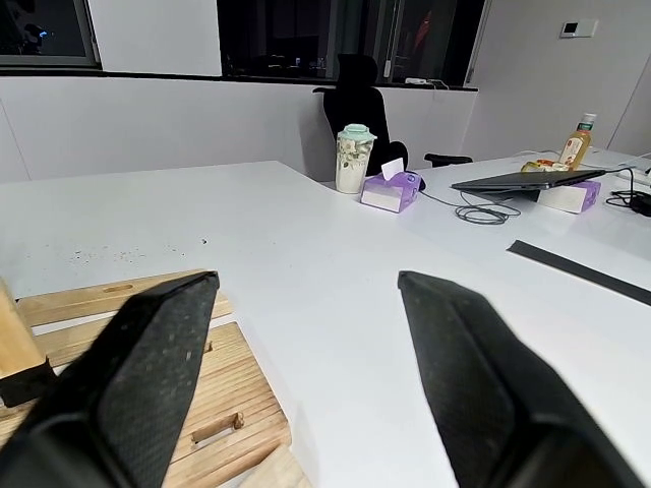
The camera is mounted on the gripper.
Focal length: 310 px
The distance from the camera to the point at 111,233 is 540 mm.
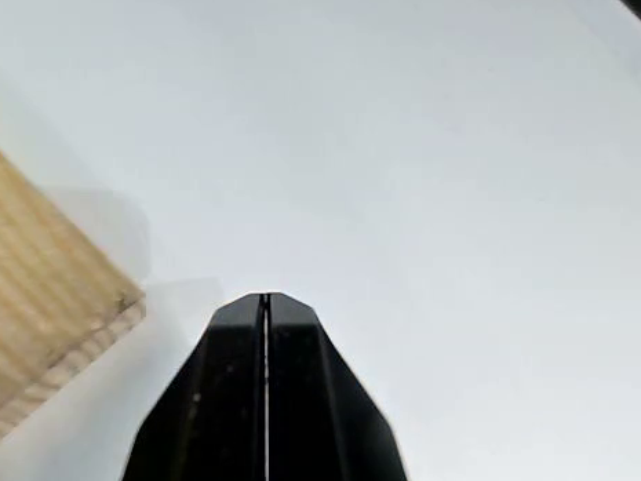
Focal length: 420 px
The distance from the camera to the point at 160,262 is 131 mm.
